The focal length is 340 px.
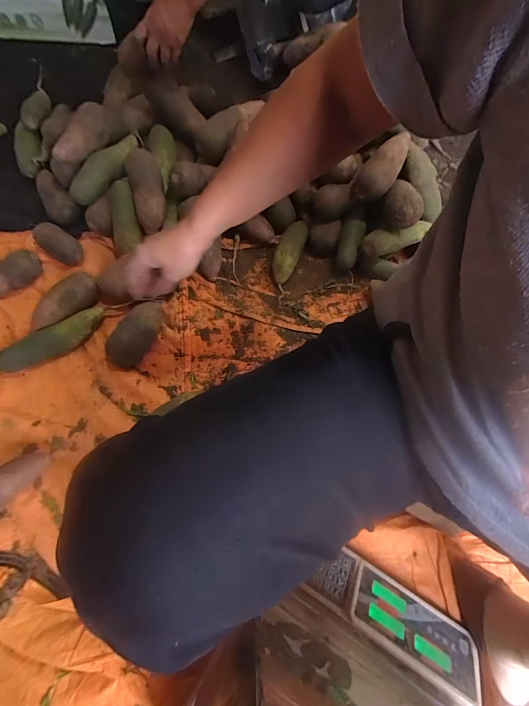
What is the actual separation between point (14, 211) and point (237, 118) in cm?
55.1

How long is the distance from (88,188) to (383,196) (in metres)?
0.599

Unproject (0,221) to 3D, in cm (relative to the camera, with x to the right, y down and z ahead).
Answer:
(-61.0, -30.3, 79.1)

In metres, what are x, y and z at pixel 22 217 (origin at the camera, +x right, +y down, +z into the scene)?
(-0.556, -0.310, 0.788)

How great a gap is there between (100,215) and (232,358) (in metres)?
0.410

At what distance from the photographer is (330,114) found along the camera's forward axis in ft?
0.958

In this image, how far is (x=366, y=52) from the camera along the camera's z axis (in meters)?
0.188

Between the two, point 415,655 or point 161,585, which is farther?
point 415,655

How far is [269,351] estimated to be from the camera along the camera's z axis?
699 mm

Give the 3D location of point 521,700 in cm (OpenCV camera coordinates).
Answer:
(35.4, 47.7, 47.2)

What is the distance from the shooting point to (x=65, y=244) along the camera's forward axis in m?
0.706

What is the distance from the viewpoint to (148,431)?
9.29 inches

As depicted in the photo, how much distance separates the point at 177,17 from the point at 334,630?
1037mm

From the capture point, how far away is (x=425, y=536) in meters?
0.571

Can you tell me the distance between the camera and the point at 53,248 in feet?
2.314

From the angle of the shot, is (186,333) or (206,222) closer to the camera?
(206,222)

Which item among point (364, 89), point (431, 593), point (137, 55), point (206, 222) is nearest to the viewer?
point (364, 89)

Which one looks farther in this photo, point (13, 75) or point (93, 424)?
point (13, 75)

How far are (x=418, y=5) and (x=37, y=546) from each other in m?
0.750

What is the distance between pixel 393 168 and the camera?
2.169ft

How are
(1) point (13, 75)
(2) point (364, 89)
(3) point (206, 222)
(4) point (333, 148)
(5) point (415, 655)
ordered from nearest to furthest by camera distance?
(2) point (364, 89), (4) point (333, 148), (3) point (206, 222), (5) point (415, 655), (1) point (13, 75)

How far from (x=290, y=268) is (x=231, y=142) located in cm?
27.5

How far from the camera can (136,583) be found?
175 mm
